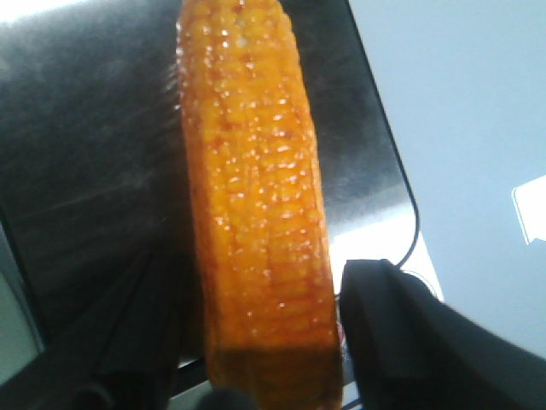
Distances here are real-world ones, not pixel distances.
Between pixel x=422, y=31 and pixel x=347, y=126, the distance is 3.7in.
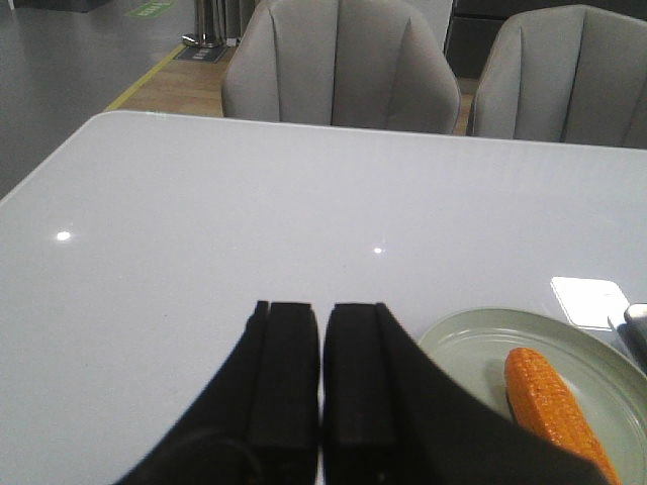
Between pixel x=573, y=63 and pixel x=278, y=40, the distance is 25.7in.
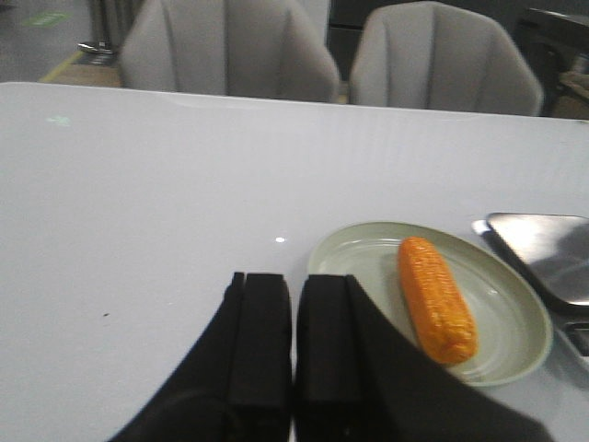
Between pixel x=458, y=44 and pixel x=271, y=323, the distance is 49.1in.
